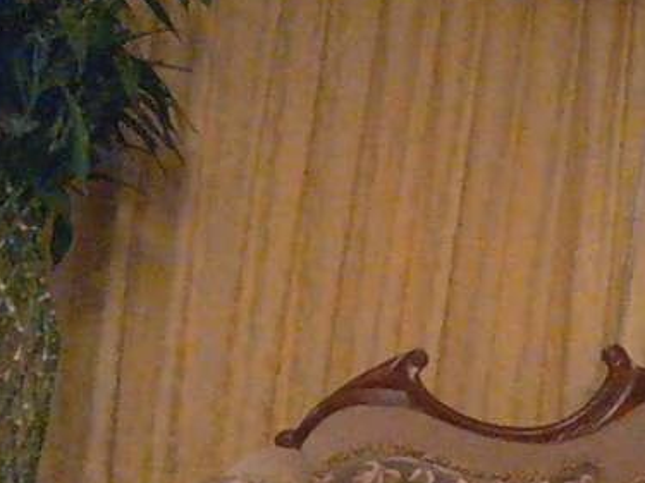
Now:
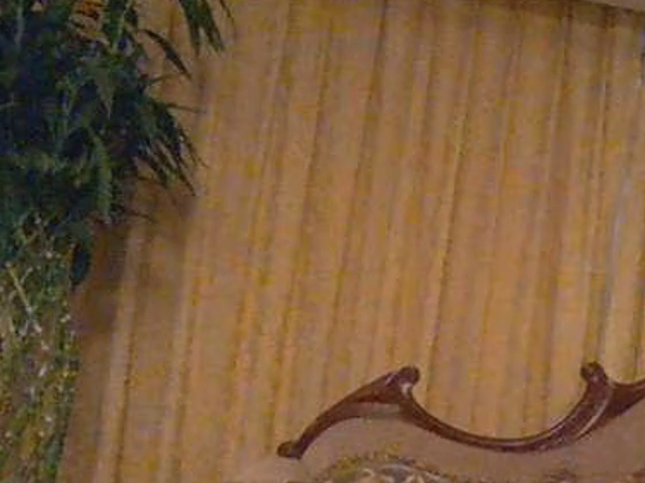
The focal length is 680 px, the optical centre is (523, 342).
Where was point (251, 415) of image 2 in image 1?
[250, 400]
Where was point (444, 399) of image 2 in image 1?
[454, 385]
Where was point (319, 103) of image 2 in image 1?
[319, 66]
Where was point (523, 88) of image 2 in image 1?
[539, 49]
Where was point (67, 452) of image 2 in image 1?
[53, 440]
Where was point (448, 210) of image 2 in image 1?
[458, 182]
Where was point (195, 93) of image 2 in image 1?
[182, 51]
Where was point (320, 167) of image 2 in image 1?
[322, 135]
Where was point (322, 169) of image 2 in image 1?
[323, 137]
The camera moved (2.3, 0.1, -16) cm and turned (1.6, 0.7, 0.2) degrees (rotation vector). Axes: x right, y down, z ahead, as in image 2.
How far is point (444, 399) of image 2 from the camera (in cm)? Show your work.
In image 1: (454, 385)
Lens distortion: small
With the camera's turn undone = (454, 385) rotated by (-1.6, -0.7, -0.2) degrees = (446, 404)
Disparity in y = 404 - 399 = 5 px, too small to triangulate
Depth ~ 256.4 cm
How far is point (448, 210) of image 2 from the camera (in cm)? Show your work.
In image 1: (458, 182)
Lens distortion: small
With the camera's turn undone = (458, 182) rotated by (-1.6, -0.7, -0.2) degrees = (450, 202)
Disparity in y = 202 - 210 = -8 px, too small to triangulate
Depth ~ 253.6 cm
